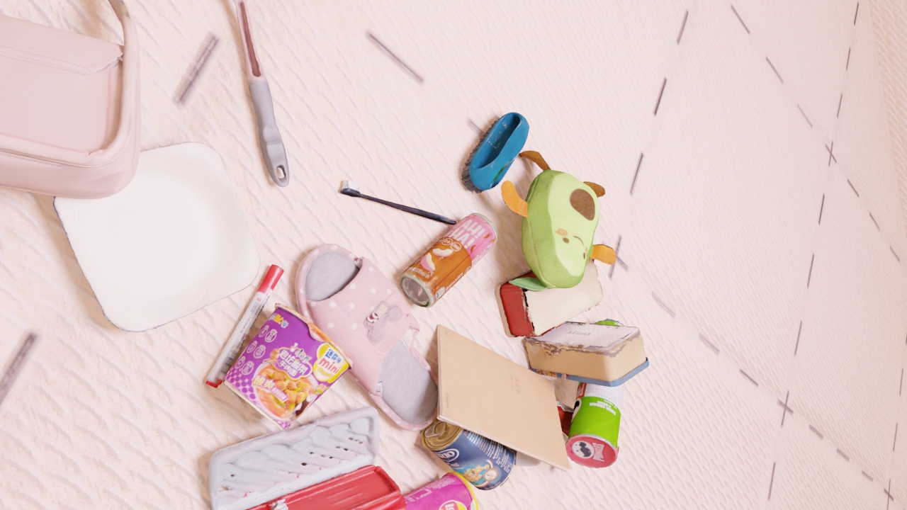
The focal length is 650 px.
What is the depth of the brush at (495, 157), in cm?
92.2
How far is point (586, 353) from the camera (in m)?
0.902
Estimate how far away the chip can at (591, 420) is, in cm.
97.4
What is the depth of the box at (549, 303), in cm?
97.4
